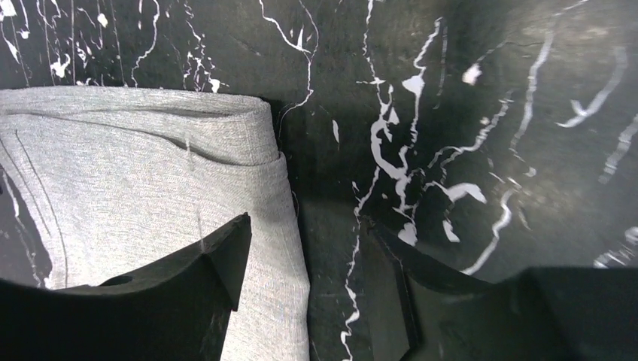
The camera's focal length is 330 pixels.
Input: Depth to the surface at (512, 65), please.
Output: 115 millimetres
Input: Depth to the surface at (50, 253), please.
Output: 294 millimetres
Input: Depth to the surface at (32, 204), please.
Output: 270 millimetres
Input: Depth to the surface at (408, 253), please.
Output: 96 millimetres
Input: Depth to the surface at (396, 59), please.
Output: 128 millimetres
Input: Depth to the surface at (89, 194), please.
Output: 233 millimetres
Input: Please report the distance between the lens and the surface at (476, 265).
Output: 149 millimetres
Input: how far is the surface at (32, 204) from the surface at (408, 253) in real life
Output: 318 millimetres
